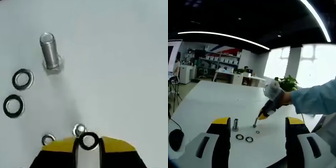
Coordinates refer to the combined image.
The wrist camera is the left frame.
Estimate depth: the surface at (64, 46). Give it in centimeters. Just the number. 23.4
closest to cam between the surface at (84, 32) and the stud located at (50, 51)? stud located at (50, 51)
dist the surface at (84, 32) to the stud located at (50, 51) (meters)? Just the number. 0.107
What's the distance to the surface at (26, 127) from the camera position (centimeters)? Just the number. 18.0
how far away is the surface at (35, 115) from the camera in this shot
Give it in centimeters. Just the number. 18.8
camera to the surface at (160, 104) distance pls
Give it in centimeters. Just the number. 20.5
